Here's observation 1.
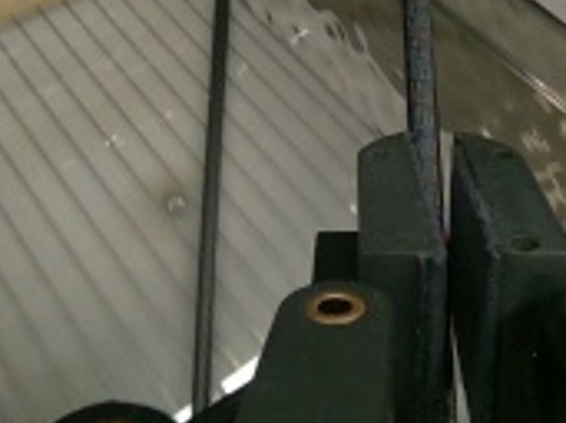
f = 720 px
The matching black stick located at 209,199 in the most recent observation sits 24.6 cm from the camera.
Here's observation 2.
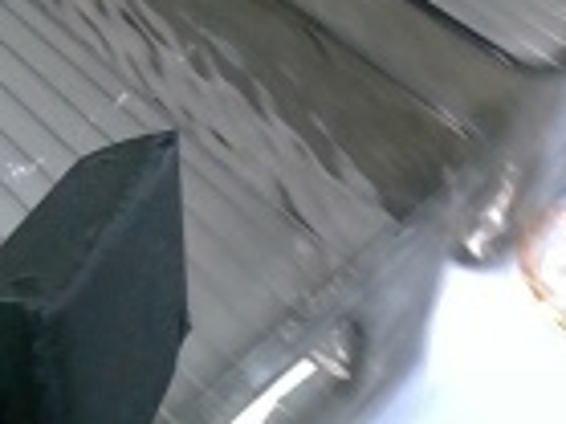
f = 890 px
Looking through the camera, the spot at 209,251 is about 23.7 cm away.
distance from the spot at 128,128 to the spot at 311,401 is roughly 11.8 cm
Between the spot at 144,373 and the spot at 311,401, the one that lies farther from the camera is the spot at 311,401.
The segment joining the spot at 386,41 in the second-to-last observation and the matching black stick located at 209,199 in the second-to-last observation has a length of 7.9 cm.
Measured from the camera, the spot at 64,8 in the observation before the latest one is 29.9 cm away.
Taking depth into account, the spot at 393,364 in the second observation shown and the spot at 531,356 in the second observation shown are 4.1 cm apart.
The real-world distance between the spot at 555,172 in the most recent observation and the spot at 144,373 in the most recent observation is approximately 16.1 cm.
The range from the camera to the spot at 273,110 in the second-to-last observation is 26.8 cm.
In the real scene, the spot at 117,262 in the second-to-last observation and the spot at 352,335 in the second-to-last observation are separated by 17.8 cm, point to point.
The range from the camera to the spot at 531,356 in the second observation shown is 22.1 cm.
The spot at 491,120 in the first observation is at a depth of 20.1 cm.
